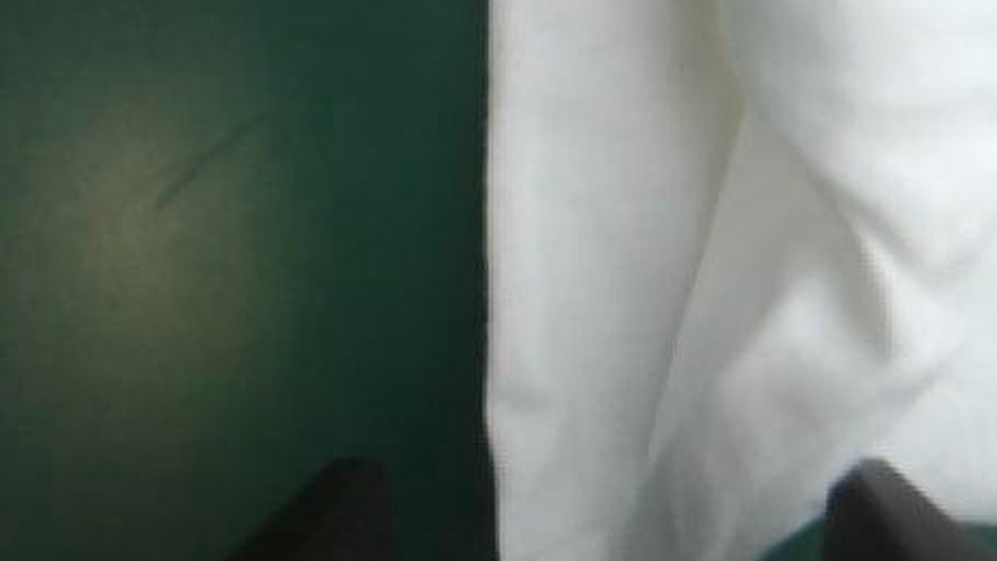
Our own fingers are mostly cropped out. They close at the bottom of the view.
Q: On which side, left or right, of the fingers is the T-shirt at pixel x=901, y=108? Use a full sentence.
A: Relative to the end effector, the T-shirt at pixel x=901, y=108 falls on the right.
